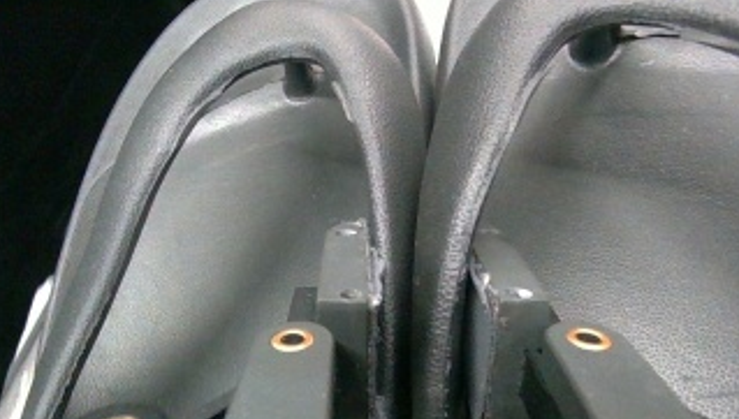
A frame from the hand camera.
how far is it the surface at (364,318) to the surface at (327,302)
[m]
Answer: 0.006m
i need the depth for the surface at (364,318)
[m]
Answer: 0.074m
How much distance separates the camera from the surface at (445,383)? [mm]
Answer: 83mm
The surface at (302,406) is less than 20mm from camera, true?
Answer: no
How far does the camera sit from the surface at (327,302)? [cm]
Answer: 7.3cm
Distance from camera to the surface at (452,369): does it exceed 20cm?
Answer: no
